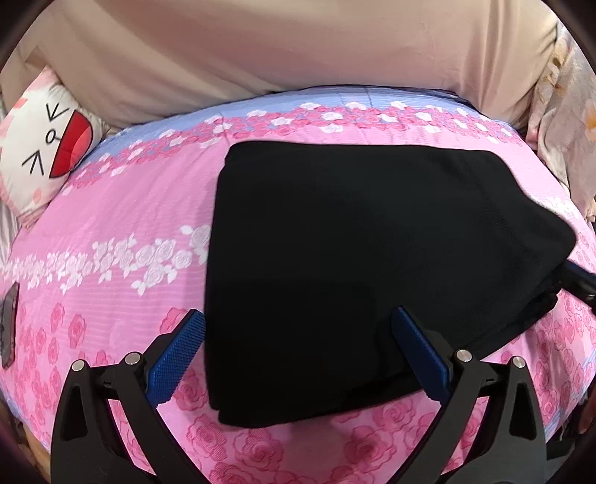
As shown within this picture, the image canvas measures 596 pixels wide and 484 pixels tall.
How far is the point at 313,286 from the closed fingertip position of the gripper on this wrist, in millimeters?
15

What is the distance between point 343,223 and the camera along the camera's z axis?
0.146m

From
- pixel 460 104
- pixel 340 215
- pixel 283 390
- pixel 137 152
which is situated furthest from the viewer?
pixel 460 104

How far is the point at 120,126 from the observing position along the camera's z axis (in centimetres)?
42.8

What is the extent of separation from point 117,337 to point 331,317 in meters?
0.177

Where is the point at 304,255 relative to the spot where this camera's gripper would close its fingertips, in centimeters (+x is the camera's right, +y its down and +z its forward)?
(0.5, -2.7, 0.6)

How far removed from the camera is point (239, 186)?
0.576 ft

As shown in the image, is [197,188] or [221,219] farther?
[197,188]

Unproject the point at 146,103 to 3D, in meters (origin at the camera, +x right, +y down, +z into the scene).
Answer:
(-0.360, -0.331, 0.381)

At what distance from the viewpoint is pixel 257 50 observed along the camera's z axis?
308 millimetres

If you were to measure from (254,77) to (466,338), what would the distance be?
521 mm

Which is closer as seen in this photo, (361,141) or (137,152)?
(361,141)

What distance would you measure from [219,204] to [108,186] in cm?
29.6

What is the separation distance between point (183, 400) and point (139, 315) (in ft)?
0.269

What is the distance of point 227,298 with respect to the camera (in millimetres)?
126

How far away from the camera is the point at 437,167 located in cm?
17.0

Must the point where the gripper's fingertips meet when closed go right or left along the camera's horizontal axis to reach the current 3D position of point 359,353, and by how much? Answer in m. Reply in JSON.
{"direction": "right", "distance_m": 0.032}

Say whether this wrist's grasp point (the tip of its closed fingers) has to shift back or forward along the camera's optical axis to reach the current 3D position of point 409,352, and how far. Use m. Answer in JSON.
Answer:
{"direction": "back", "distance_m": 0.045}

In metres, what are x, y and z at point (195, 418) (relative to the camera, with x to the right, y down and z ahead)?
(-0.066, 0.113, 0.105)

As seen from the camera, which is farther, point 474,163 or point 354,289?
point 474,163

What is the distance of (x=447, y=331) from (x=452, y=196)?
10.7 centimetres

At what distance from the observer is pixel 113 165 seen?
0.336 m

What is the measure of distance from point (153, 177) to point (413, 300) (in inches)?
13.53

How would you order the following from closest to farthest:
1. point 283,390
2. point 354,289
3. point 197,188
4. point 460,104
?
point 283,390
point 354,289
point 197,188
point 460,104

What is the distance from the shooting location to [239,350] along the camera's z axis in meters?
0.109

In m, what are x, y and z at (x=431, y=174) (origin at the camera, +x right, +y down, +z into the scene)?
(0.114, -0.058, 0.166)

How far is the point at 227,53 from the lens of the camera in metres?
0.309
